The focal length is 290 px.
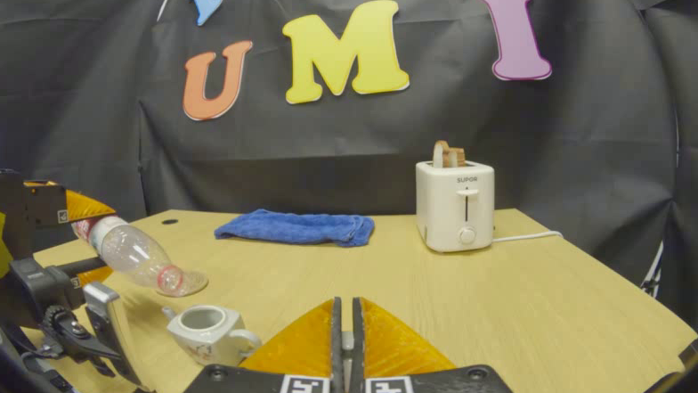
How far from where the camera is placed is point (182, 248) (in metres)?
0.55

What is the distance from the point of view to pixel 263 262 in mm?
488

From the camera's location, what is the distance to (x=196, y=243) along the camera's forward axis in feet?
1.92

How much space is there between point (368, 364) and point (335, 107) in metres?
0.73

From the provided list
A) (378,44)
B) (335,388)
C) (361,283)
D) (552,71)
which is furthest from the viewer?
(378,44)

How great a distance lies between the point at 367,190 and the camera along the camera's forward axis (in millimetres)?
739

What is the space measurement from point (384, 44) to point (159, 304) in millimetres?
797

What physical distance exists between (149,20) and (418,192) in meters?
1.62

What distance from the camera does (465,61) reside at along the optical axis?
56.0cm

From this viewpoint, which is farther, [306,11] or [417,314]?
[306,11]

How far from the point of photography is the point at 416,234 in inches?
23.31

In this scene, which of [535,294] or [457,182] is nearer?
[535,294]

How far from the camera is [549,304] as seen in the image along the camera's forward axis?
259 mm

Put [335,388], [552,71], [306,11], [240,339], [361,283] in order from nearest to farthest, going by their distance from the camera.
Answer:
[335,388] → [240,339] → [361,283] → [552,71] → [306,11]

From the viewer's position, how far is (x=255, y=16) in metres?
0.79

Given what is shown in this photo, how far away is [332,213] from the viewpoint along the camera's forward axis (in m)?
0.79

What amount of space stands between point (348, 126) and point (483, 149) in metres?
0.35

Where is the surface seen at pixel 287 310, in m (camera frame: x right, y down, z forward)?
(-0.078, 0.166, 0.329)

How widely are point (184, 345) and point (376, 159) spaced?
24.36 inches

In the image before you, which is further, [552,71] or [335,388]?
[552,71]

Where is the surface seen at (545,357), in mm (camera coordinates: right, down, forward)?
(179, 175, 173)

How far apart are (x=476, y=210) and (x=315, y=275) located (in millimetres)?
289

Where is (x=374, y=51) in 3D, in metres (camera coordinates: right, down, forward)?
(0.067, -0.433, 0.655)
